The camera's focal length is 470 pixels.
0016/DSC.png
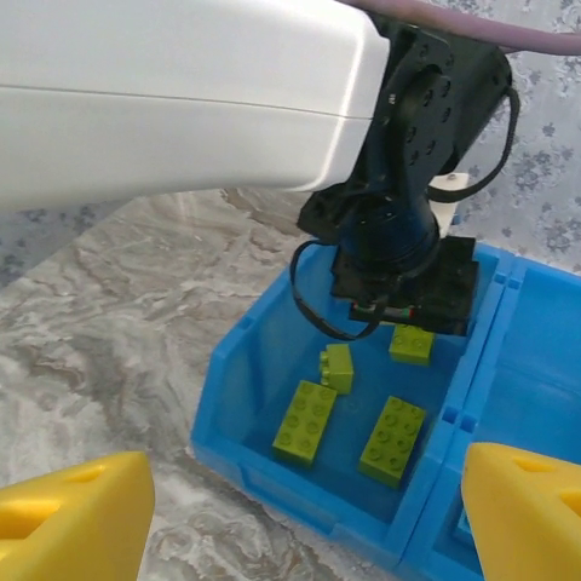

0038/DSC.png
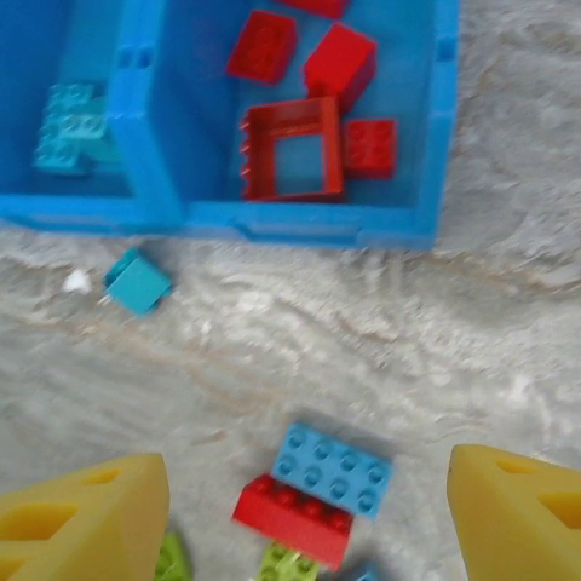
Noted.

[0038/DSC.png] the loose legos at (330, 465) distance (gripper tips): 186 mm.
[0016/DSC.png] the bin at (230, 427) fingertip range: 261 mm.
